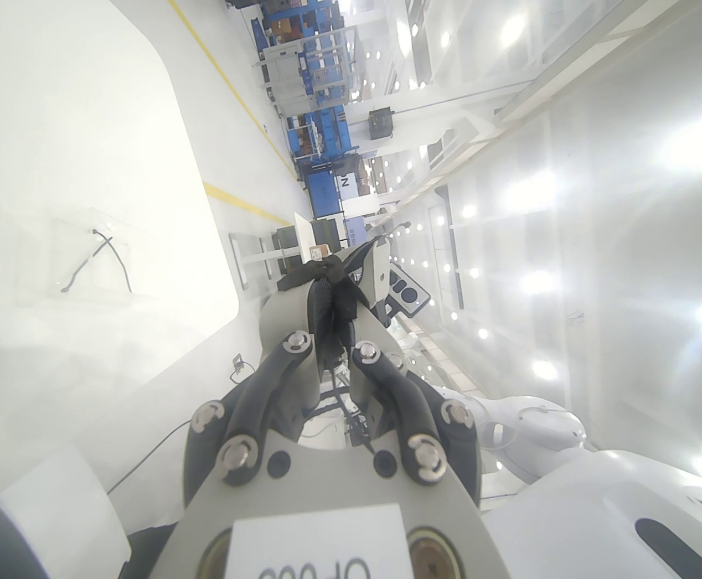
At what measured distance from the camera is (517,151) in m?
4.107

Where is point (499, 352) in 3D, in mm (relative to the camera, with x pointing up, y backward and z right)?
(-1234, -4995, 2883)

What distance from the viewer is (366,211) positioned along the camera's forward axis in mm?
6392

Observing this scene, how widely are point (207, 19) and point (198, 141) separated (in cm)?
176.3

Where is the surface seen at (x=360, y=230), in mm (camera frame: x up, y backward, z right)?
(1520, -6342, 213)

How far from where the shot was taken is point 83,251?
272 millimetres

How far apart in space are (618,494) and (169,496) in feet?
4.801

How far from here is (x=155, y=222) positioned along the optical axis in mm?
390

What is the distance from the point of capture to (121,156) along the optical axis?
0.348 m

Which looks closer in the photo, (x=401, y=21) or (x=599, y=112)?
(x=599, y=112)

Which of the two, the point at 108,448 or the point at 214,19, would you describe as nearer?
the point at 108,448

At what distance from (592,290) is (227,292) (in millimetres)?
4398

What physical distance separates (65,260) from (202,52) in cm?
305.6

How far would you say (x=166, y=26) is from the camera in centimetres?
169.1

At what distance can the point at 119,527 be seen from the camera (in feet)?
1.741

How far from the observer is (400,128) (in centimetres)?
480.8

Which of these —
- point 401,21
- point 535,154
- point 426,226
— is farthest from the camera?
point 426,226

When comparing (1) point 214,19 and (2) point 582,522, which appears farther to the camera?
(1) point 214,19

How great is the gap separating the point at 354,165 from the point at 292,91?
6.462 feet

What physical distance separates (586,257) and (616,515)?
425.0 centimetres

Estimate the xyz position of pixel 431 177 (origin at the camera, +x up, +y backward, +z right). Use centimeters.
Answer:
(264.5, -591.3, 187.6)

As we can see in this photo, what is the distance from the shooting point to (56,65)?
10.95 inches

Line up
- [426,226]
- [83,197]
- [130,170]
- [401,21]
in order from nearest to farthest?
[83,197] → [130,170] → [401,21] → [426,226]
